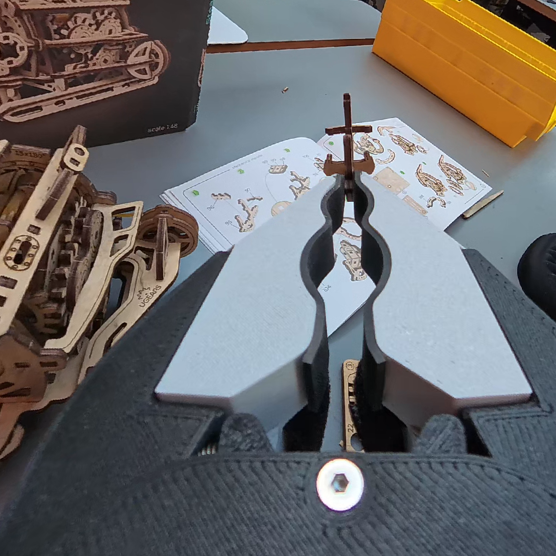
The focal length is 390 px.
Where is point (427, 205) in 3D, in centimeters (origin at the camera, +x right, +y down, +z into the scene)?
(13.3, -6.6, 31.9)

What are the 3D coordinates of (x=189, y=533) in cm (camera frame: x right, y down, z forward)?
(-0.9, 2.9, 5.5)

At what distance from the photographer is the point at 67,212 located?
160mm

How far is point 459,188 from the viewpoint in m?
0.360

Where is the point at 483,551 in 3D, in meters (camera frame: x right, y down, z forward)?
(0.024, 0.030, 0.047)

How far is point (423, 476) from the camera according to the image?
5.3 cm

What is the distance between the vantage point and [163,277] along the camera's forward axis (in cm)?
18.9

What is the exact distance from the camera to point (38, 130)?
25.0 centimetres

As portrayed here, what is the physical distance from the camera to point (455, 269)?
0.276 ft

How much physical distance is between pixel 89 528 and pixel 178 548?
0.011 metres

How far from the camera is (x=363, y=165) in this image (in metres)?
0.137

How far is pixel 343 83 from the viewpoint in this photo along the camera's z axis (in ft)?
1.468

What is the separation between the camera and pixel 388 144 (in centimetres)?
36.2
